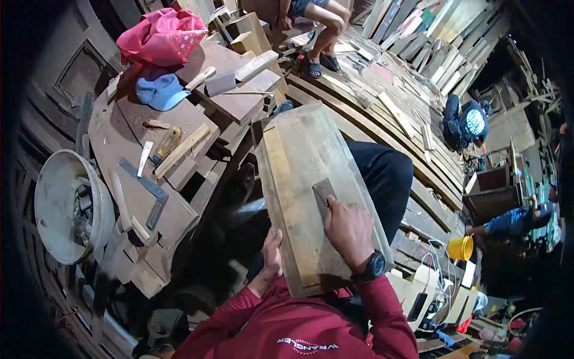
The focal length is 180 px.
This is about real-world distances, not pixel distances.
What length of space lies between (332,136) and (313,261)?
359 mm

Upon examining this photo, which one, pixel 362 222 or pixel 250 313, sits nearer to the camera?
pixel 362 222

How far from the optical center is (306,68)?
1376 mm

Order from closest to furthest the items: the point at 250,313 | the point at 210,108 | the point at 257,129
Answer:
the point at 250,313, the point at 210,108, the point at 257,129

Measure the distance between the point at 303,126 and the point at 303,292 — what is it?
1.607 feet

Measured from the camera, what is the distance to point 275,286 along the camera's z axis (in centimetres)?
41.5

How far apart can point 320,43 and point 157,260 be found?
1645mm

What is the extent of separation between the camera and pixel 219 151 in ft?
2.106

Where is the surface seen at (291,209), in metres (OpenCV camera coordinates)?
(-0.006, 0.090, 0.485)

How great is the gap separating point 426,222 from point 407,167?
1511 millimetres

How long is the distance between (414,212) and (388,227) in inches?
53.34

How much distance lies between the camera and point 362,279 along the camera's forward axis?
0.277 meters

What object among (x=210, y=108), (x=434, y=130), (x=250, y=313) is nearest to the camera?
(x=250, y=313)

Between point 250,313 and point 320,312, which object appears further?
point 250,313

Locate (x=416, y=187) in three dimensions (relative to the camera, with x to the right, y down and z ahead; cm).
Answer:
(118.1, 10.4, 147.1)

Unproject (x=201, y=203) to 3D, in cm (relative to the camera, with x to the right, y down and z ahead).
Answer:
(-36.4, 10.6, 65.8)

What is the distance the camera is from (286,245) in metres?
0.457

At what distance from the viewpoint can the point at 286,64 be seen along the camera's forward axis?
1.532 meters

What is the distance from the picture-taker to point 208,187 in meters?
0.664

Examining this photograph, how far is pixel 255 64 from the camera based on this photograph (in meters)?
0.536

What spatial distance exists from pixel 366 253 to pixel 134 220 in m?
0.578

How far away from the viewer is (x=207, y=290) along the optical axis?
783mm
